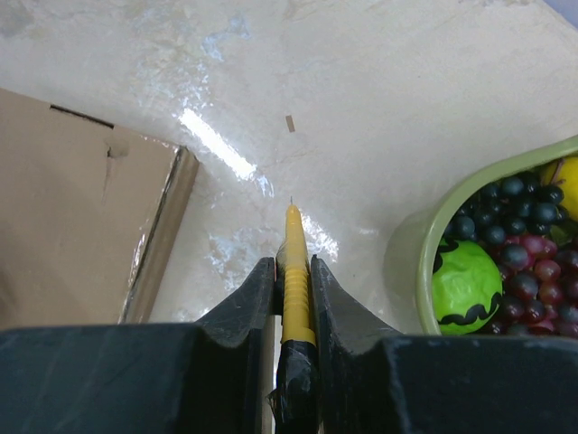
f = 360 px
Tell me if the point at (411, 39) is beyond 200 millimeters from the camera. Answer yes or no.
Yes.
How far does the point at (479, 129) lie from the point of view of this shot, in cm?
Approx. 37.7 centimeters.
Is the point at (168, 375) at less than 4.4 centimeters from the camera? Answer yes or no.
Yes.
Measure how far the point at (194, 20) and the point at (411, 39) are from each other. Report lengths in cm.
Approx. 23.5 centimeters.
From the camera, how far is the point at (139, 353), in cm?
Approx. 3.3 centimeters.
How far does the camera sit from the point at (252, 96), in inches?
Approx. 14.8 inches.
